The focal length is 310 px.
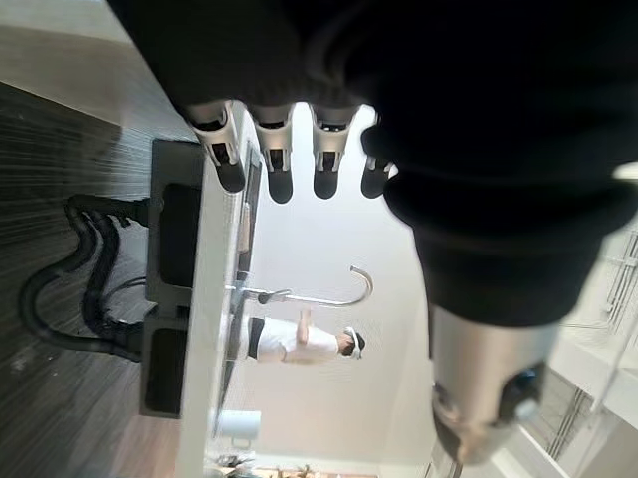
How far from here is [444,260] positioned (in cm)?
7.0

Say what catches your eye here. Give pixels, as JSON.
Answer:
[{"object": "person", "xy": [300, 341]}]

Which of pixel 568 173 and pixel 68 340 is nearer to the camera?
pixel 568 173

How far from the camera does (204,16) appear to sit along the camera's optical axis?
6.5 cm

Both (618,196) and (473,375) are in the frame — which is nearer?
(618,196)

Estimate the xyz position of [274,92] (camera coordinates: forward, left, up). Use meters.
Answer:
(0.090, 0.012, 0.041)

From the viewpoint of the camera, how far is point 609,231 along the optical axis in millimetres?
54

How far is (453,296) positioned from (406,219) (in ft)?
0.072

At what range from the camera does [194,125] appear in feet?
0.417

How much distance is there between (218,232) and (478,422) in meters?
0.562

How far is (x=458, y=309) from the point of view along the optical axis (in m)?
0.074

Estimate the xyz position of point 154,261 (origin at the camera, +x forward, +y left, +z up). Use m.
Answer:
(0.661, 0.342, -0.047)

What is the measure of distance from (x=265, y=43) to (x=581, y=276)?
0.267 feet

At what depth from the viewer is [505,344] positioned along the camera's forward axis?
0.236 feet

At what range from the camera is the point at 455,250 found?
0.066m

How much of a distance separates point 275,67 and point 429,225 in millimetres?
52

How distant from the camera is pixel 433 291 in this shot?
0.079m

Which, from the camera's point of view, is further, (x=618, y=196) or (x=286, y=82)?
(x=286, y=82)
